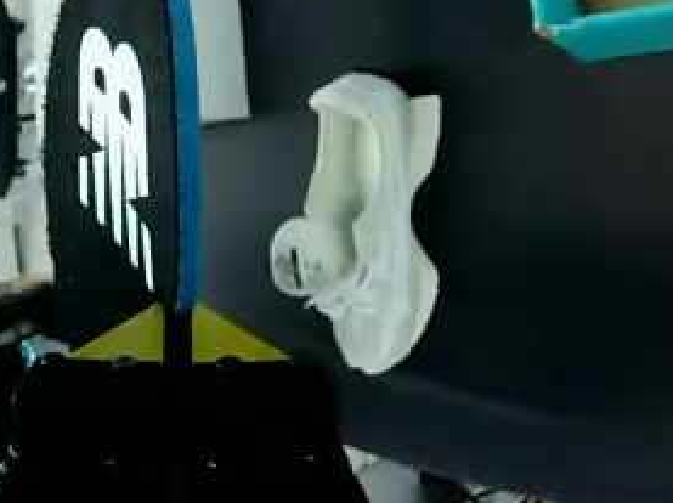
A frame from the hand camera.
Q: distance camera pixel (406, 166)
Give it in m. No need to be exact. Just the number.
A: 0.45
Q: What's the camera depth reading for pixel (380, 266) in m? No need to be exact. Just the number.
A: 0.44
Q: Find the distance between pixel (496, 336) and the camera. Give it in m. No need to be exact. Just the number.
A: 0.47
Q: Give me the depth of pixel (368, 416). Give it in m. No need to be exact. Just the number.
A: 0.59
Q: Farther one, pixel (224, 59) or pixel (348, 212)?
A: pixel (224, 59)
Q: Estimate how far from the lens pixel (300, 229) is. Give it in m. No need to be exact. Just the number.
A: 0.43
